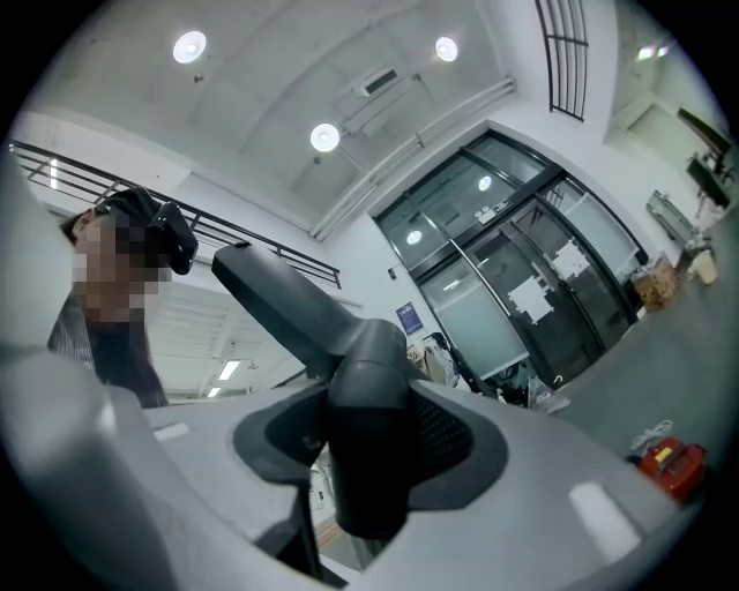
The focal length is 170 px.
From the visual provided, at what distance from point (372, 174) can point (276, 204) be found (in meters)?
2.267

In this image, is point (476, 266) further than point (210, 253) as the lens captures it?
Yes

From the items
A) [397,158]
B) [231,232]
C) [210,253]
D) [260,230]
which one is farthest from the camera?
[397,158]

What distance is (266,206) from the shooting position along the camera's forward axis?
325.1 centimetres

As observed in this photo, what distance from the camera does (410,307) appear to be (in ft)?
8.838

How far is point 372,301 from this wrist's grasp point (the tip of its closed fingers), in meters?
3.023

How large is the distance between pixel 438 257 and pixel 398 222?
139.2 centimetres

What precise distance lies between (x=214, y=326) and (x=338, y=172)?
13.009 feet

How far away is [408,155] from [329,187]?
6.524ft

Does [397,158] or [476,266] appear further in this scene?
[397,158]

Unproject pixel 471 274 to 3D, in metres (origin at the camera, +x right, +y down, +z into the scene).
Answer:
(1.634, -0.345, 2.584)

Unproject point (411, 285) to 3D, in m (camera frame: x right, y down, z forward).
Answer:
(0.679, -0.161, 2.845)

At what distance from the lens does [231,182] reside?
8.445ft

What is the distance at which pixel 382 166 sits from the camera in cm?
341.6

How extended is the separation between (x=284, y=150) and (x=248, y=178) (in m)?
0.935

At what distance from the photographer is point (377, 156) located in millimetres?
3481

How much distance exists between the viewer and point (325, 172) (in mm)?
3425

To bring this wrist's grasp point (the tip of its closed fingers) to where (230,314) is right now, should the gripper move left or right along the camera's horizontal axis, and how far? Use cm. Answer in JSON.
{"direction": "left", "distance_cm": 193.0}

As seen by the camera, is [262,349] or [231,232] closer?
[231,232]

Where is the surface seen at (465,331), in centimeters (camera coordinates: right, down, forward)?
(145.9, 56.0, 245.2)

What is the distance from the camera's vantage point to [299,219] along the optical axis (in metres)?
3.913

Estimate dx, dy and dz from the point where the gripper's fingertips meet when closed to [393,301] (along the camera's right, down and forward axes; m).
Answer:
(0.382, 0.055, 2.788)

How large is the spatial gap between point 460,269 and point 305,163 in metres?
3.801

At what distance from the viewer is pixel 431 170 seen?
3.389m

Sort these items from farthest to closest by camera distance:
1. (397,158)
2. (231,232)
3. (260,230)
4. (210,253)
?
(397,158) > (260,230) > (231,232) > (210,253)

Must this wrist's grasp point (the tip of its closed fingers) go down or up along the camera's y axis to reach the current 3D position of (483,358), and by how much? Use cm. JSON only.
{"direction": "down", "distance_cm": 87.6}

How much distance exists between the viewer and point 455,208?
299.4 cm
